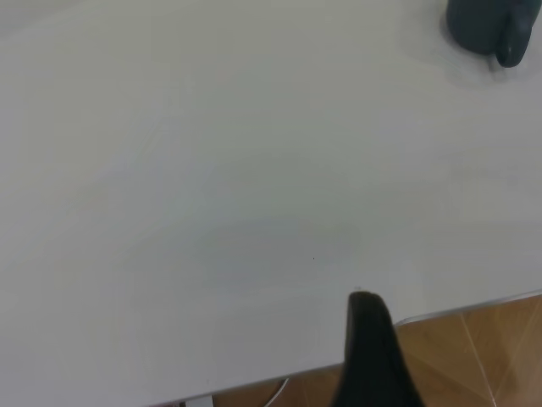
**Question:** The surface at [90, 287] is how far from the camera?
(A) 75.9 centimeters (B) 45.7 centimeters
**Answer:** B

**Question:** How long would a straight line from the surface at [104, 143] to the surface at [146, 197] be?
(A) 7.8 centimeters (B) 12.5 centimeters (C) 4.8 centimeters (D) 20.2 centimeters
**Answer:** A

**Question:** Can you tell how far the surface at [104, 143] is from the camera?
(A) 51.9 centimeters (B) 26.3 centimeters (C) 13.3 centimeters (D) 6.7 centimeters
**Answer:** A

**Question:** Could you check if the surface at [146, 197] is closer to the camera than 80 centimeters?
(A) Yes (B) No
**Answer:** A

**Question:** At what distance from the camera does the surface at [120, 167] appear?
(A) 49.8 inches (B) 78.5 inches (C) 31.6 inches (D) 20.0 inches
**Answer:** D

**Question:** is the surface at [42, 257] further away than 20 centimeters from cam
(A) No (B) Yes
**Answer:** B

